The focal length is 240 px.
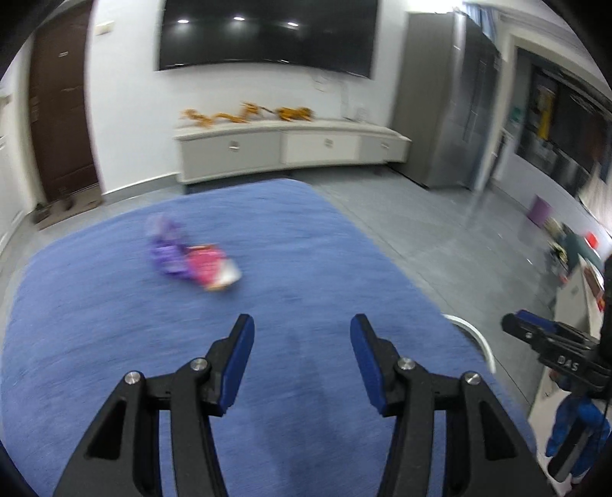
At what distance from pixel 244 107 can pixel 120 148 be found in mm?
853

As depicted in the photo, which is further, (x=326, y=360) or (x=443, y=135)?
(x=443, y=135)

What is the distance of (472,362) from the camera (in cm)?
18.4

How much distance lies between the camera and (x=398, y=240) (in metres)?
1.172

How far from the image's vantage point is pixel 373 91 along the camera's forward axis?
159.5cm

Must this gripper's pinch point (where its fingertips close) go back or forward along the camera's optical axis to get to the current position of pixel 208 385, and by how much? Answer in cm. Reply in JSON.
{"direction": "back", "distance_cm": 6.5}

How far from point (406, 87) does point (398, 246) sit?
5.221 ft

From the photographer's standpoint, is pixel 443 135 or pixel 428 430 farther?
pixel 443 135

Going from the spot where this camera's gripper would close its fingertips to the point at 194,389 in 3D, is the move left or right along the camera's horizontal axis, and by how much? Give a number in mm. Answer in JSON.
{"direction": "left", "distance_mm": 34}

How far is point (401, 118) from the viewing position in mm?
1744

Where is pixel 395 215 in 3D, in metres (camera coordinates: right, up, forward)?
(0.581, 0.268, 1.375)

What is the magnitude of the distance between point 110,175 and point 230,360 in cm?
172.1

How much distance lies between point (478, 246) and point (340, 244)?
1474 millimetres

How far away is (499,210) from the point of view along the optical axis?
6.282ft

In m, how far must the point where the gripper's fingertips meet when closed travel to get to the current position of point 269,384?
0.079

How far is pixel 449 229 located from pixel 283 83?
4.942 ft

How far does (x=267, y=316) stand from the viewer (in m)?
0.215

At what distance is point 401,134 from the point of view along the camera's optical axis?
182.1 centimetres

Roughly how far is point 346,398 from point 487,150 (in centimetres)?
291.1

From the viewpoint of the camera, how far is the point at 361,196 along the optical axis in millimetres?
1496

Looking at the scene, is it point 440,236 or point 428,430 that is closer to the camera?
point 428,430

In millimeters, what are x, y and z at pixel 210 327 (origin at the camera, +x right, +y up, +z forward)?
(-85, -64, 197)

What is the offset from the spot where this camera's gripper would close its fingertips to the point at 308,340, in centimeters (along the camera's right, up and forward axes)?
(0.5, -3.9, 7.0)

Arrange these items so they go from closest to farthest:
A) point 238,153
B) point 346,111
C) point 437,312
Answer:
point 437,312, point 238,153, point 346,111

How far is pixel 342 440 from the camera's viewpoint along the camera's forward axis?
0.441 feet

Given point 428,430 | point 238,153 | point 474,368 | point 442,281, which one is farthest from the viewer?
point 238,153

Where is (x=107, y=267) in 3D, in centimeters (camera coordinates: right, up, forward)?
(-25.7, -1.3, 22.9)
